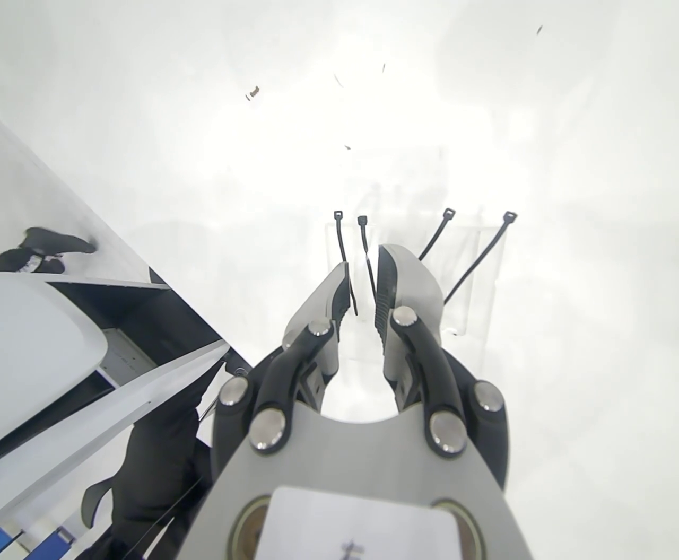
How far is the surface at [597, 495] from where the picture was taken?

Roughly 18.4cm.

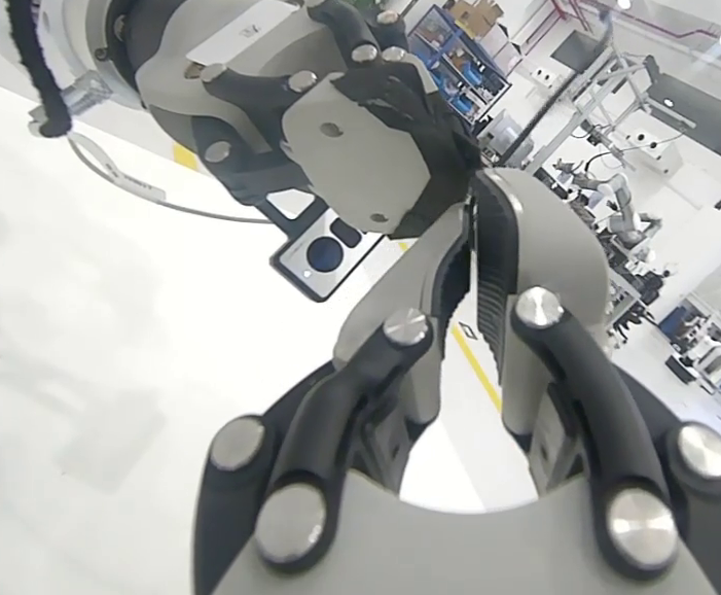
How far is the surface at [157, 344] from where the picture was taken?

Roughly 40.8cm.

